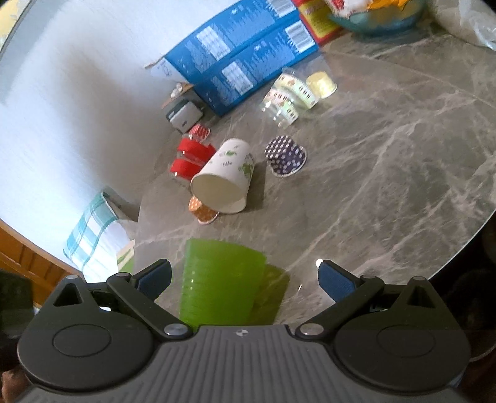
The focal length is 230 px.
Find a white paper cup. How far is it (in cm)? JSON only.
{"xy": [221, 185], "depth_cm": 25.9}
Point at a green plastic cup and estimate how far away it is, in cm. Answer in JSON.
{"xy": [223, 273], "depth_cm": 15.5}
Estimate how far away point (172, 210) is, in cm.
40.9
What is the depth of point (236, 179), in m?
0.255
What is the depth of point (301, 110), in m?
0.289
